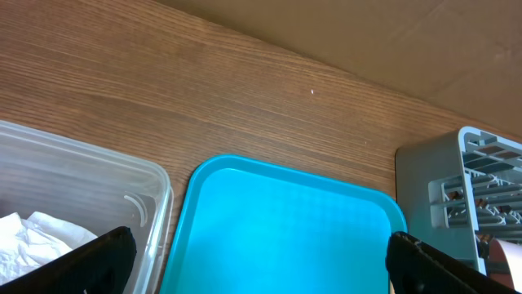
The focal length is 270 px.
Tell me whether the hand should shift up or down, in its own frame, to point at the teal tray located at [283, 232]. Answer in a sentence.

It's down.

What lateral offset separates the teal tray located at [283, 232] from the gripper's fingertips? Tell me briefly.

Close to 2.8 cm right.

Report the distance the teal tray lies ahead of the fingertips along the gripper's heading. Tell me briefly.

18.0 cm or so.

